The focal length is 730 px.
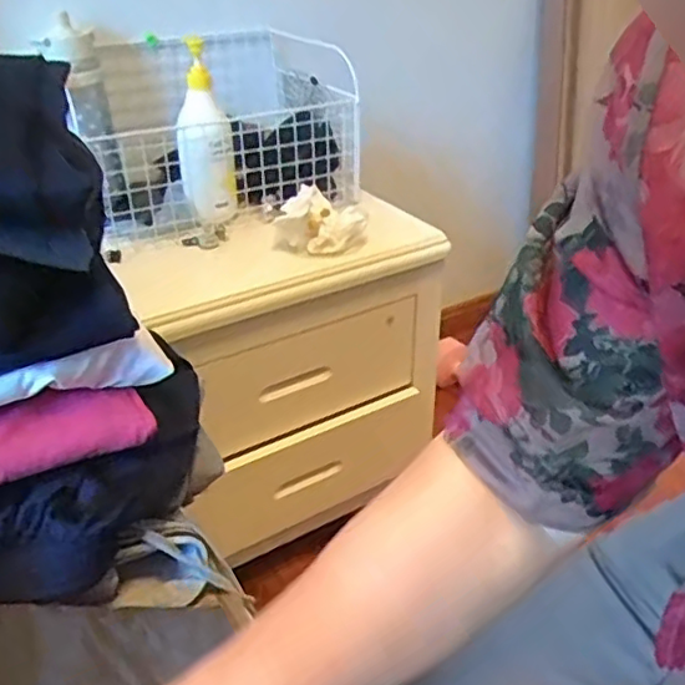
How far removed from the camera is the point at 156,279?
2.842 ft

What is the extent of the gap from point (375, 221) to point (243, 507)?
1.366 ft

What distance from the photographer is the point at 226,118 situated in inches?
37.11

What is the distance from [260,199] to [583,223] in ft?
2.407

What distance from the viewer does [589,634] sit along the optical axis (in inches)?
17.62

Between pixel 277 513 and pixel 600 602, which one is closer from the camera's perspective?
pixel 600 602

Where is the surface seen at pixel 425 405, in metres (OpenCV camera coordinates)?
(0.123, 0.093, 1.077)

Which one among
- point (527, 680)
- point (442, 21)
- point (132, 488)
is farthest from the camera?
point (442, 21)

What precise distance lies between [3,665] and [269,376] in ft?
1.724

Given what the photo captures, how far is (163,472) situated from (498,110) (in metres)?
1.231

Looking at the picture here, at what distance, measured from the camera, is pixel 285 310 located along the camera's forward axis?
879 millimetres

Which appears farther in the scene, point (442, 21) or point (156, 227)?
point (442, 21)

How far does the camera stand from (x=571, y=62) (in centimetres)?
145.5

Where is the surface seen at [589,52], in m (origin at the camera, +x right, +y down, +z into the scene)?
(0.477, -0.558, 1.400)

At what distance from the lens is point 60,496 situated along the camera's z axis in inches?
18.98

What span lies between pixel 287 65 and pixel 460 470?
878 mm

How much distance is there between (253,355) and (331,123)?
14.00 inches

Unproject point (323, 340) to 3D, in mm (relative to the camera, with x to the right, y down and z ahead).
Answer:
(-25, -2, 939)

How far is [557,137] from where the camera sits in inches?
57.88

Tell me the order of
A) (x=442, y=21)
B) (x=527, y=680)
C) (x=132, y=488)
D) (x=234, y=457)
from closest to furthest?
(x=527, y=680) → (x=132, y=488) → (x=234, y=457) → (x=442, y=21)

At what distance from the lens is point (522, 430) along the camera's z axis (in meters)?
0.315

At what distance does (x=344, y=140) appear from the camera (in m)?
1.023

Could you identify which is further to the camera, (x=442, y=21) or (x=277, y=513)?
(x=442, y=21)
